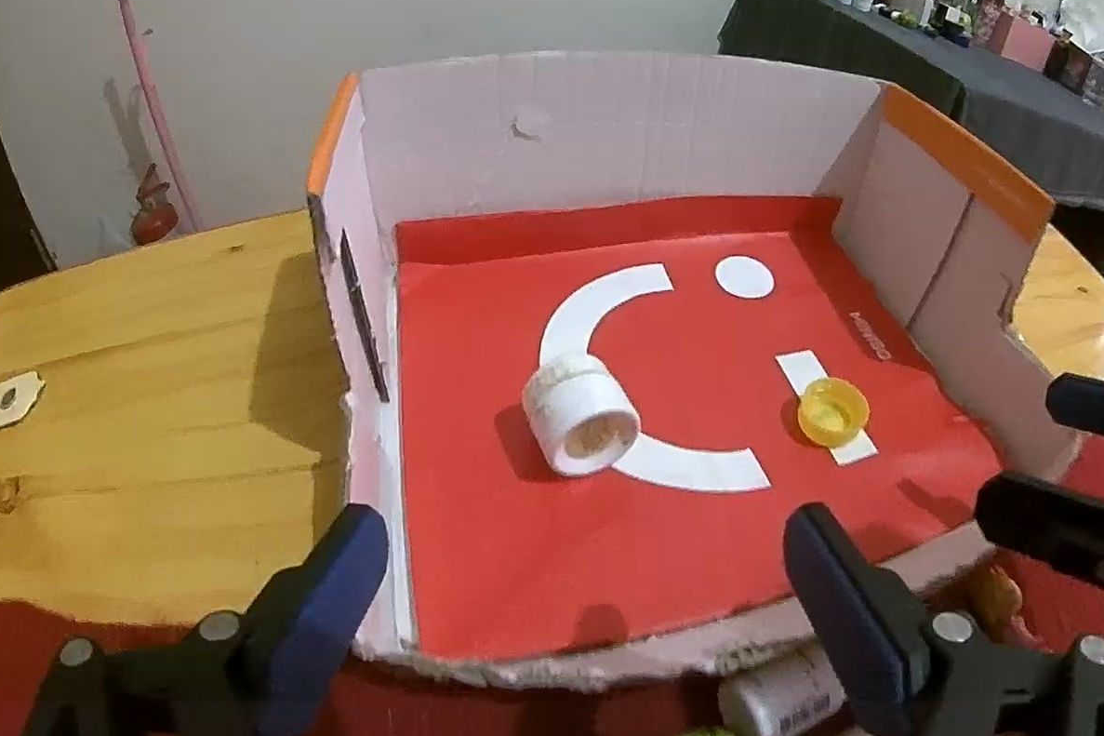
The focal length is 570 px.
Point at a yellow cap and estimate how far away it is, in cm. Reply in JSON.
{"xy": [831, 409], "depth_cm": 24.0}
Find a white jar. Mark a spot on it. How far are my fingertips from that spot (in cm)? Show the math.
Where the fingertips would meet: at (583, 503), depth ~ 13.1 cm
White jar: at (579, 413), depth ~ 19.6 cm
Ahead = object depth - fingertip depth = 19.6 - 13.1 = 6.5 cm
Right of the fingertips ~ -0.1 cm
Down from the fingertips ~ -1.5 cm
Total distance = sqrt(ahead**2 + right**2 + down**2) = sqrt(6.5**2 + (-0.1)**2 + (-1.5)**2) = 6.7 cm
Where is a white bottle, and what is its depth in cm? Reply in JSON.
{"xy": [778, 698], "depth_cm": 14.1}
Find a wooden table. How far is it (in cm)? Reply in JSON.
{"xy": [117, 381], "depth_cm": 24.1}
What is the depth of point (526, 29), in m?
1.093
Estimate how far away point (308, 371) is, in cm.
25.6
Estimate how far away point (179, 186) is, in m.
1.051
